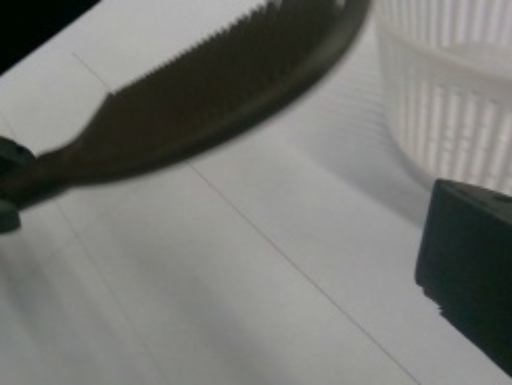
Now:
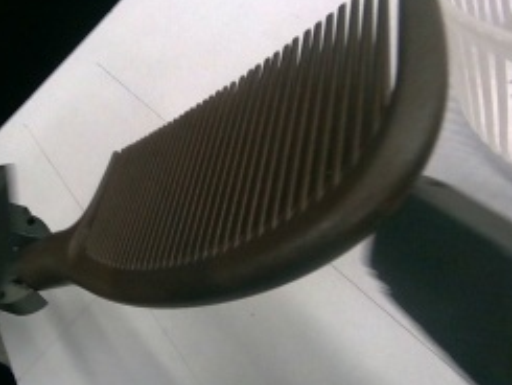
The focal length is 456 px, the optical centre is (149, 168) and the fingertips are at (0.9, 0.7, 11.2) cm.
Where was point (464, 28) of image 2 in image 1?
[396, 40]
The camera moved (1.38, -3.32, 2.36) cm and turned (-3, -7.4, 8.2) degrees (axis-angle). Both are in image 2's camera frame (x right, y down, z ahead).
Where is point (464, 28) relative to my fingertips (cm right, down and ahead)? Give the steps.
Same point in image 1: (396, 40)
Lens distortion: small
With the camera's turn undone = (396, 40) rotated by (3, 7.4, -8.2) degrees = (458, -40)
Parallax in y = -40 - 28 = -68 px
Pixels from centre = -40 - 168 = -208 px
Depth = (focal length · move down - pixels from centre · move ahead) / parallax = (456 · (-3.32) - (-208) · 2.36) / (-68) = (-1513.92 - (-490.88)) / (-68) = -1023.04 / (-68) = 15.0 cm
Right of the camera ≈ 10.5 cm
Down from the camera ≈ -4.7 cm
Offset = (right, down, depth) - fingertips = (10.5, -4.7, 15.0) - (0.9, 0.7, 11.2) = (9.6, -5.4, 3.8) cm
Between the fingers? no
